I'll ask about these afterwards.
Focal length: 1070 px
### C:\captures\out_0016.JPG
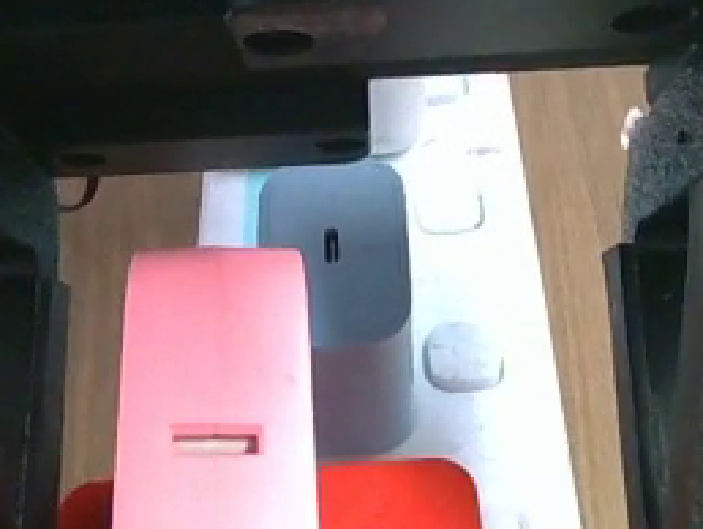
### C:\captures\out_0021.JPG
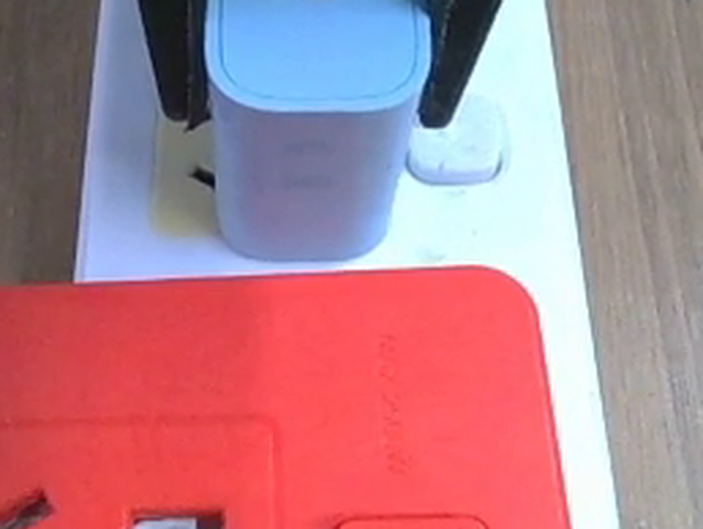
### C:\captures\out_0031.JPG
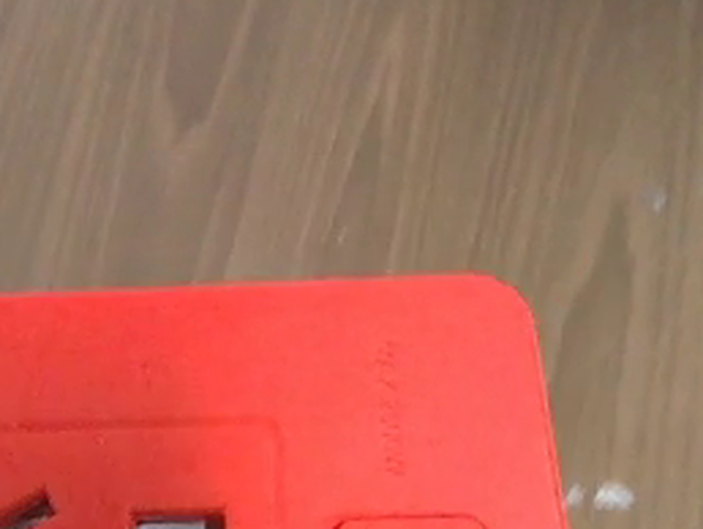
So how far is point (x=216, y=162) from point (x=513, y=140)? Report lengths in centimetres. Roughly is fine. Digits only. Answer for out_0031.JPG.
10

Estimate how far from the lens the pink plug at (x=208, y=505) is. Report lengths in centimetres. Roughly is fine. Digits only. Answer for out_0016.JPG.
8

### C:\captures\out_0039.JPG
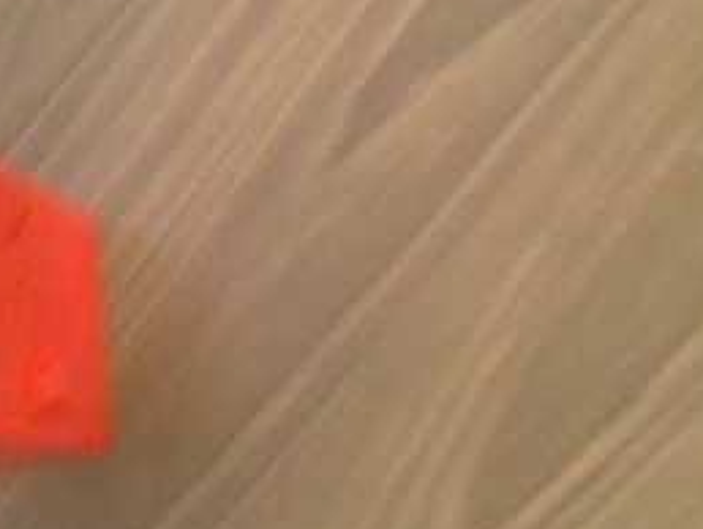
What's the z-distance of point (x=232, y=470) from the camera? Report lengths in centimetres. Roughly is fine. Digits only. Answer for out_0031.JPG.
9

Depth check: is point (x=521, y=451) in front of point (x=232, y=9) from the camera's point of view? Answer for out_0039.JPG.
Yes.

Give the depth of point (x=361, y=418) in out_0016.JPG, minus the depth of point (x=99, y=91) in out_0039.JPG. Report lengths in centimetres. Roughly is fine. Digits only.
-7

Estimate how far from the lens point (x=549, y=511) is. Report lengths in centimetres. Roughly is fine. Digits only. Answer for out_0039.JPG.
22

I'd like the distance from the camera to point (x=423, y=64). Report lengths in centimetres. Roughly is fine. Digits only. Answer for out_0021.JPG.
13

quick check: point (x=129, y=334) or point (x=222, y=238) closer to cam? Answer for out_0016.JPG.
point (x=129, y=334)

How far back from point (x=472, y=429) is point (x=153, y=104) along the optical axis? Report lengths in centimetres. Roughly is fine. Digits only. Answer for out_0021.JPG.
9

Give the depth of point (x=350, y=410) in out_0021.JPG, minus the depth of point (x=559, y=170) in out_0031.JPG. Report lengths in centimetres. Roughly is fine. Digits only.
-24

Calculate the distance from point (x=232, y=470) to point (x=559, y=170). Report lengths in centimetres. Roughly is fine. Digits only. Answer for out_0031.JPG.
25

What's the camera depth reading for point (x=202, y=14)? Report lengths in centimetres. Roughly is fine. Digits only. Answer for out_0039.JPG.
27

